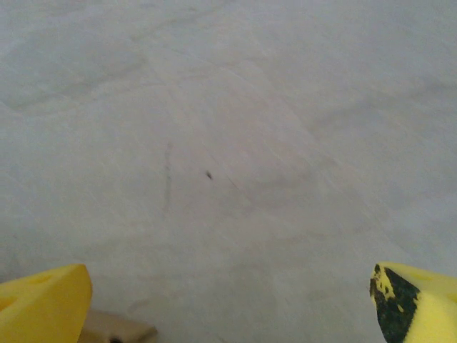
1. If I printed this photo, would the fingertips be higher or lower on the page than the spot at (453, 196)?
Lower
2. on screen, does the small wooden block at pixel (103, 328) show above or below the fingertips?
Below
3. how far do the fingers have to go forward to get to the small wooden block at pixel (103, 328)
Approx. 1.4 cm
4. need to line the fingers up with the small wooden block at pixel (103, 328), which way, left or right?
Left
